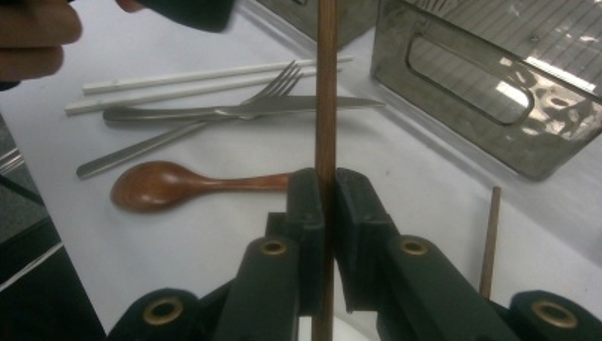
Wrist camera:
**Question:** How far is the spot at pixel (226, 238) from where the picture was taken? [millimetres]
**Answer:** 214 millimetres

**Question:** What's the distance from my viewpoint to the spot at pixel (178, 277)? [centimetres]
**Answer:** 20.4 centimetres

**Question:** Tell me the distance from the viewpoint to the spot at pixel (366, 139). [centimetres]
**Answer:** 24.6 centimetres

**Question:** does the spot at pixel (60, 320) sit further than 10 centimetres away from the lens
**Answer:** Yes

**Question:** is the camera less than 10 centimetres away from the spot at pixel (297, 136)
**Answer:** No

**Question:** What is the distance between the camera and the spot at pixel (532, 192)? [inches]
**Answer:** 8.5 inches

